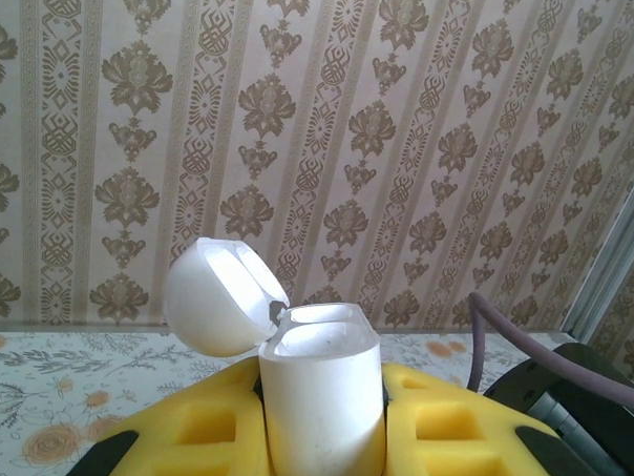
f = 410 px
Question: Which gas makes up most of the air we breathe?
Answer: Nitrogen

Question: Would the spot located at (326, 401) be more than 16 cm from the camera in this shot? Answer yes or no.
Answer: No

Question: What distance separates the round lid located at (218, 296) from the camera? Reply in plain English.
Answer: Close to 7.0 cm.

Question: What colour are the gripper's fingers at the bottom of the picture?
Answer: Yellow and black

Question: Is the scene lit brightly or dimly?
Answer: The scene is moderately lit with soft light, and the wall looks a little dim.

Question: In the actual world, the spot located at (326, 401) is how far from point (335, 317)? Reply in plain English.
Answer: They're about 3.0 cm apart.

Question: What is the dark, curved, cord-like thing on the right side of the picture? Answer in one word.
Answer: Cable

